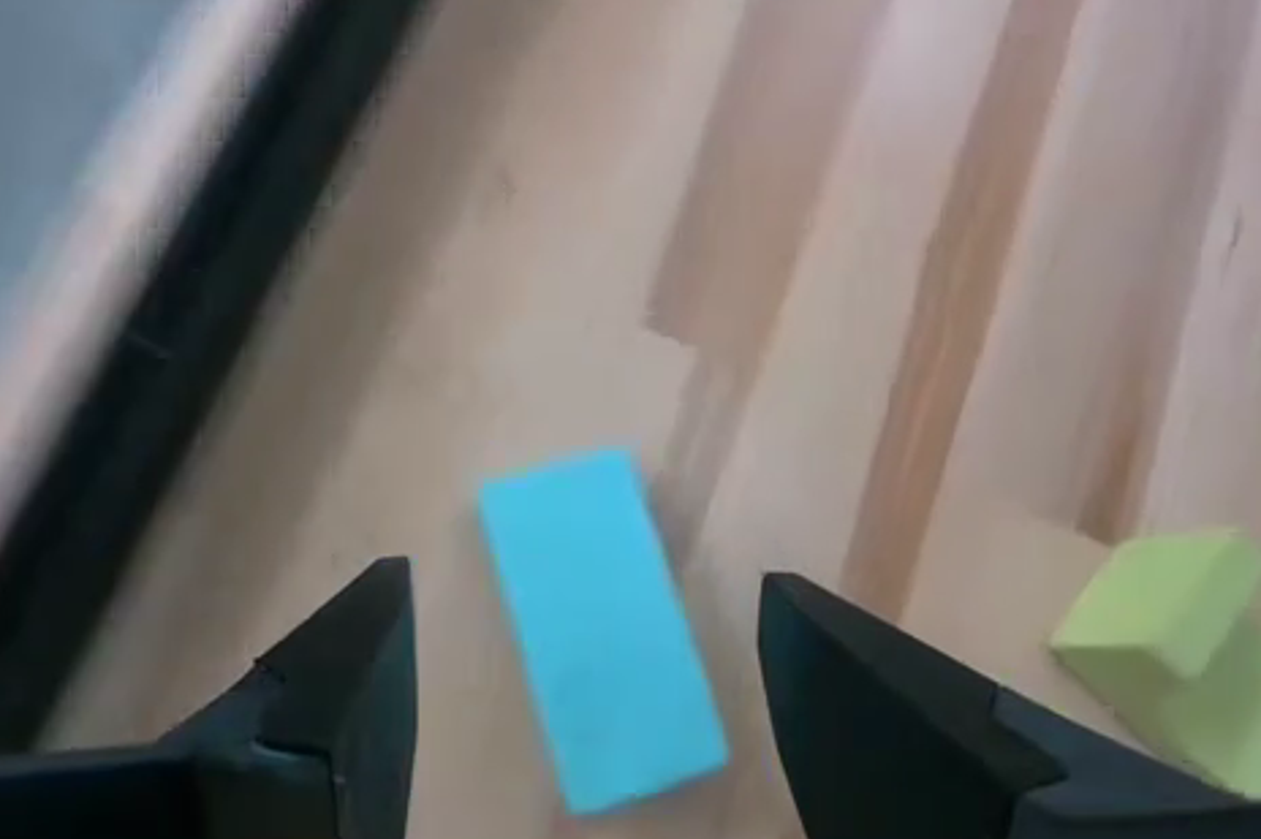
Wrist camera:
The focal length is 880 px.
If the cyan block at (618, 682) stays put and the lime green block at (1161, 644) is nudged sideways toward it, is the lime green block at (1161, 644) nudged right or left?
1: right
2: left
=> 2
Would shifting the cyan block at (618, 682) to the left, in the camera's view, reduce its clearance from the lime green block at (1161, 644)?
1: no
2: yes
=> 1
